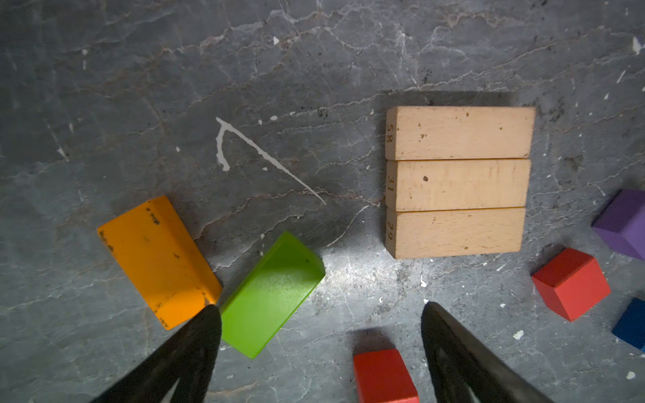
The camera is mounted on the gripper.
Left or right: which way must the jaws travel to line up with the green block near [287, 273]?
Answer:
Left
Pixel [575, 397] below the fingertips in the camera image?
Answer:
Yes
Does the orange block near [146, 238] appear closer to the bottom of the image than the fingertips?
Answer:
No
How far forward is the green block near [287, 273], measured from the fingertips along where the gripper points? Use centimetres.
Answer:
2.5 cm
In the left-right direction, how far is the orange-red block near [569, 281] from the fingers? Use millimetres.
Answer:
Right by 150 mm
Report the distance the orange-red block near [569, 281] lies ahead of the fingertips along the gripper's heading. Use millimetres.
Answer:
35 mm
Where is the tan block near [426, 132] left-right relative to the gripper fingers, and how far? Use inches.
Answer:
Right by 2.1 in
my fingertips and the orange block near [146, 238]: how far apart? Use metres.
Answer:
0.088 m
